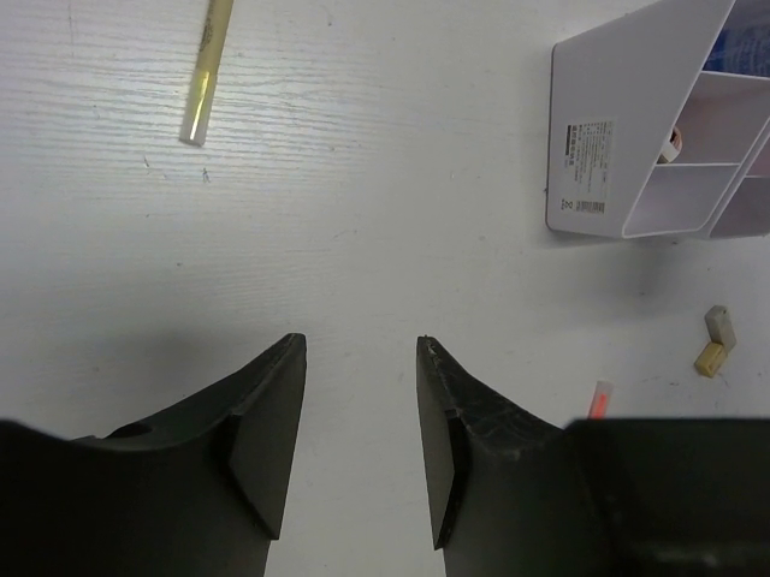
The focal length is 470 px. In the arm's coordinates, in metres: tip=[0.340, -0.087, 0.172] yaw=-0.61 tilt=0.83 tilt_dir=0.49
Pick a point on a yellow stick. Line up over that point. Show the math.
Yellow stick: pixel (209, 59)
Where the gripper would land: (252, 280)
Offset right in the picture ~ -0.019 m
Offset up in the picture ~ 0.126 m
Picture right, in the arm's axes = (cos(yaw), sin(yaw)) = (cos(-0.61), sin(-0.61)) = (0.820, -0.573)
Picture up, in the arm's axes = (-sin(yaw), cos(yaw)) = (0.573, 0.820)
Move = offset right * picture right + offset up * picture up = -0.019 * (0.820, -0.573) + 0.126 * (0.573, 0.820) = (0.057, 0.114) m
New position = tip + move = (0.340, -0.087) + (0.057, 0.114) = (0.397, 0.027) m
Distance to move = sqrt(0.057**2 + 0.114**2) = 0.127 m
Lined up before the move (within 0.02 m)? 0.127 >= 0.02, so no
